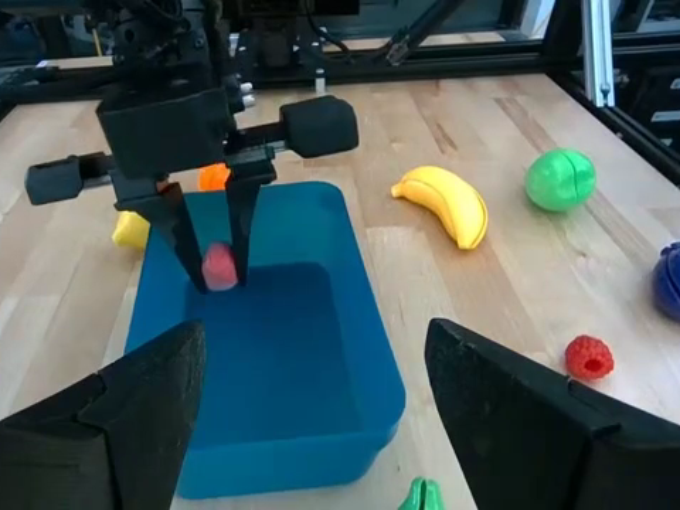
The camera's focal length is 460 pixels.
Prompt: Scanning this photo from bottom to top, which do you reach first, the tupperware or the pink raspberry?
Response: the tupperware

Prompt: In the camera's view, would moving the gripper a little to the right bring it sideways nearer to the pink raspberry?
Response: no

